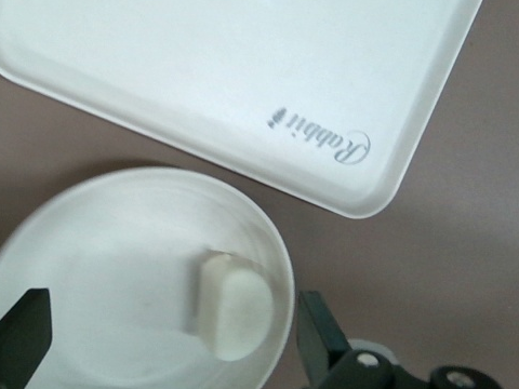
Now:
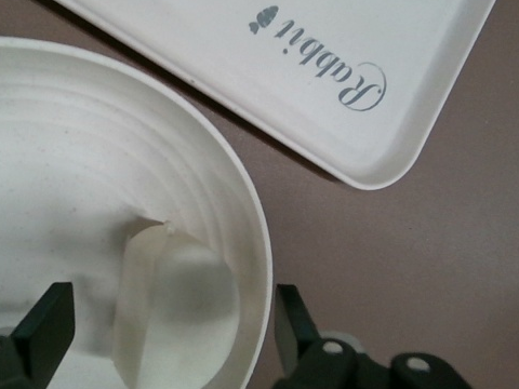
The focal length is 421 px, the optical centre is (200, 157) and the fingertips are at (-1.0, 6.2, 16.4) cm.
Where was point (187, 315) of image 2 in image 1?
[240, 309]
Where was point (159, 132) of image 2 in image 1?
[215, 201]
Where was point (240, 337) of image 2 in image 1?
[275, 320]
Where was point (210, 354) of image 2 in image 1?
[256, 332]
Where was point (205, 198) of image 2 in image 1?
[248, 235]
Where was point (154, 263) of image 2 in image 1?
[220, 280]
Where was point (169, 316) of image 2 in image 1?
[230, 310]
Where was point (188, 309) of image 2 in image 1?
[241, 306]
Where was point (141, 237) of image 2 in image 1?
[210, 263]
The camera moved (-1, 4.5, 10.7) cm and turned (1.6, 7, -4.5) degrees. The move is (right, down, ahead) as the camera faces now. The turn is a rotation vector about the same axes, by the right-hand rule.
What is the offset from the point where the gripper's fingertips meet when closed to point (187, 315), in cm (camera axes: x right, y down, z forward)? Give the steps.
In image 1: (240, 309)
Lens distortion: small
Corrected for the turn = (240, 309) rotated by (-1.6, -7, 4.5) degrees = (176, 323)
Disparity in x = 176 - 187 = -11 px
Pixels from centre = 176 - 200 = -24 px
Depth = (focal length · move right - pixels from centre · move ahead) / disparity = (421 · (-1) - (-24) · 10.7) / (-11) = (-421 - (-256.8)) / (-11) = -164.2 / (-11) = 14.9 cm
Right of the camera = (x - centre x) · depth / focal length = (187 - 200) · 14.9 / 421 = -0.5 cm
Down from the camera = (y - centre y) · depth / focal length = (315 - 157) · 14.9 / 421 = 5.6 cm
From the fingertips = (right, down, depth) - fingertips = (-0.5, 5.6, 14.9) - (-1.0, 6.2, 16.4) = (0.5, -0.6, -1.5) cm
Would closing now pinch that exact spot? yes
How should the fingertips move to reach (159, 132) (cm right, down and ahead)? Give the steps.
In image 1: (215, 201)
Lens distortion: small
Corrected for the turn = (215, 201) rotated by (-1.6, -7, 4.5) degrees = (159, 212)
Disparity in y = 212 - 132 = 80 px
Pixels from centre = 212 - 157 = 55 px
Depth = (focal length · move down - pixels from centre · move ahead) / disparity = (421 · 4.5 - 55 · 10.7) / 80 = (1894.5 - 588.5) / 80 = 1306 / 80 = 16.3 cm
Right of the camera = (x - centre x) · depth / focal length = (159 - 200) · 16.3 / 421 = -1.6 cm
Down from the camera = (y - centre y) · depth / focal length = (132 - 157) · 16.3 / 421 = -1.0 cm
From the fingertips = (right, down, depth) - fingertips = (-1.6, -1.0, 16.3) - (-1.0, 6.2, 16.4) = (-0.6, -7.2, -0.1) cm
Would closing now pinch that exact spot? no
